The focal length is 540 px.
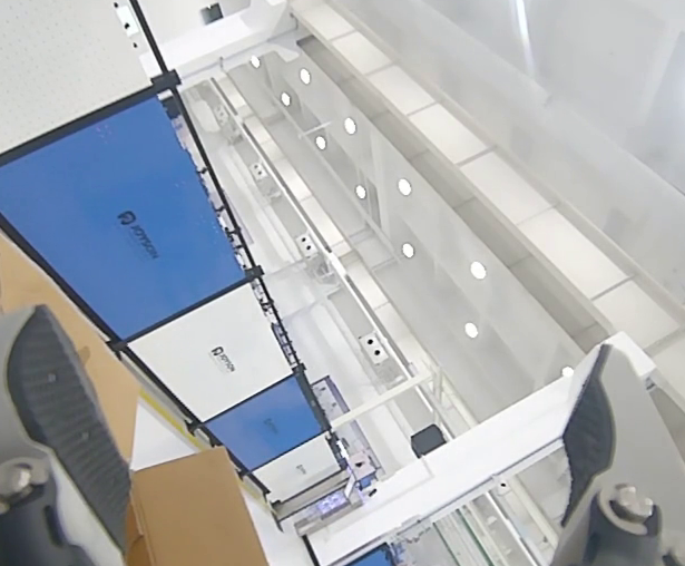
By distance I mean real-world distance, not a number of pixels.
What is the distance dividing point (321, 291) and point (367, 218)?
4.565ft

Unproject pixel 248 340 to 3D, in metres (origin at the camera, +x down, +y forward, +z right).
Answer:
(0.452, 4.167, -0.729)

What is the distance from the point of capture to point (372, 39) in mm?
6941

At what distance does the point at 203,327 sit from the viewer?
3821mm

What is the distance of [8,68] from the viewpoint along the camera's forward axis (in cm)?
214.8

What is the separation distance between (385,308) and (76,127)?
5534mm

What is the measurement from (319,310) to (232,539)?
21.968 feet

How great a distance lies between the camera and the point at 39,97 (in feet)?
7.451

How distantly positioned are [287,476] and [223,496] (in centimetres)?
586.4

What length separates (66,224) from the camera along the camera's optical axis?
275.0 cm

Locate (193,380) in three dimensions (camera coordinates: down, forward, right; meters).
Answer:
(0.781, 4.194, -1.189)

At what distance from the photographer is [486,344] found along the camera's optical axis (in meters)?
7.040

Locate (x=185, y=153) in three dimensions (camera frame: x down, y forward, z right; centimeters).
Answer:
(-67.4, 278.4, -81.2)

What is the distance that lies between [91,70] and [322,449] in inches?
187.21

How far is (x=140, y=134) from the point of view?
2.599 metres

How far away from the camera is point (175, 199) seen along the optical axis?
294.8 cm

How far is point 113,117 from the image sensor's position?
8.128 ft

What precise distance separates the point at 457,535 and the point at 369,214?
4.558 meters
